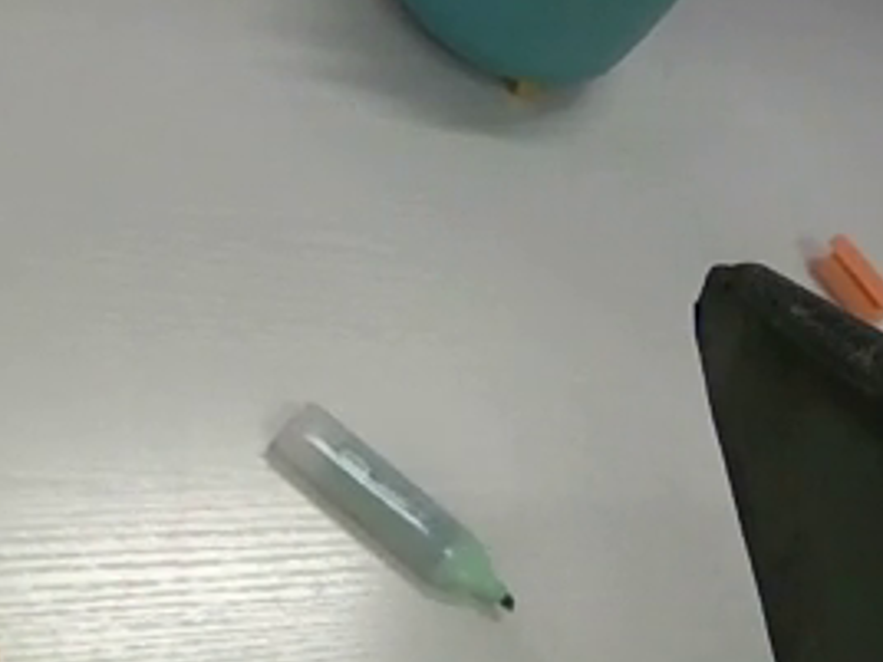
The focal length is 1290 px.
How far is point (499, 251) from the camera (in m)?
0.560
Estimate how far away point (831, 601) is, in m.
0.111
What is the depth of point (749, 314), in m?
0.135
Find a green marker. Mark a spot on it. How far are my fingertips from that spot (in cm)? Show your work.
Where the fingertips would meet: pixel (314, 287), depth ≈ 14.9 cm
Green marker: pixel (314, 449), depth ≈ 46.1 cm
Ahead = object depth - fingertip depth = 46.1 - 14.9 = 31.2 cm
Right of the fingertips ≈ -1.2 cm
Down from the fingertips ≈ 9.2 cm
Distance = √(ahead² + right² + down²) = √(31.2² + (-1.2)² + 9.2²) = 32.6 cm
